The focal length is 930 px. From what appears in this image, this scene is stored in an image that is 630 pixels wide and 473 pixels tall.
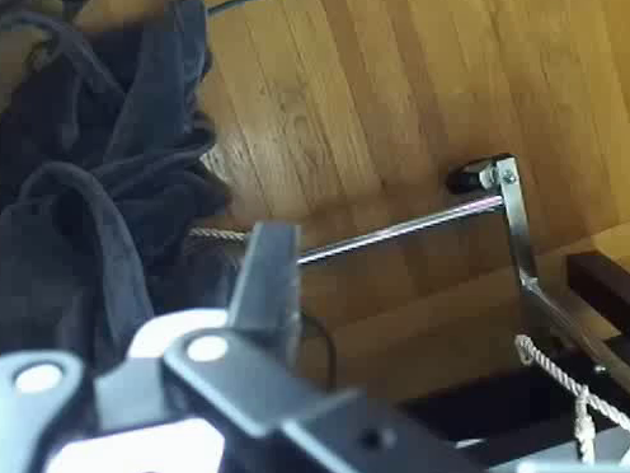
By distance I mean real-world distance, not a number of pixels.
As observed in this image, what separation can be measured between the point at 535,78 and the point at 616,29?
5.55 inches

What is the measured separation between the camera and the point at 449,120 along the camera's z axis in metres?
1.325

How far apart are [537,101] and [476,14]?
0.158m

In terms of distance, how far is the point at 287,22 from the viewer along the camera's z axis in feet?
4.149

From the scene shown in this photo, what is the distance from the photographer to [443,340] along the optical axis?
1401 mm

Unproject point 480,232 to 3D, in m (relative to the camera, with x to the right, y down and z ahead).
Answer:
(0.245, -0.007, 1.364)

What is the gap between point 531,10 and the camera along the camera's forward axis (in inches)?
51.15

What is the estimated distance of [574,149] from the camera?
4.471 feet

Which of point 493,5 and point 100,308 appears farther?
point 493,5

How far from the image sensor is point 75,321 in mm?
1017

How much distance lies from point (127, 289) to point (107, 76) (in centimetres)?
37.0

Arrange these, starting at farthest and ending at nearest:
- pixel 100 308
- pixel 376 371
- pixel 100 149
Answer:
pixel 376 371 → pixel 100 149 → pixel 100 308

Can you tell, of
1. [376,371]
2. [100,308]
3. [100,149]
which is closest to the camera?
[100,308]

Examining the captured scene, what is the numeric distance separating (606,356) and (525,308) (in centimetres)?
39.3

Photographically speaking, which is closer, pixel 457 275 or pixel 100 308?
pixel 100 308

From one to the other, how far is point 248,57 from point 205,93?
7.7cm

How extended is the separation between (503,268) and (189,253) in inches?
18.74

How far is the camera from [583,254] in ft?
4.562

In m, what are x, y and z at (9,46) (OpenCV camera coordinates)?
(-0.399, -0.250, 1.236)

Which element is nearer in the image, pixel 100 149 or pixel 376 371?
pixel 100 149

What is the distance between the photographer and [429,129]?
1.325 metres

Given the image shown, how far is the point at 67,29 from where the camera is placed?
1.185 m

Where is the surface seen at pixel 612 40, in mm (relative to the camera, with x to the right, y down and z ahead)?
(437, -288, 1327)
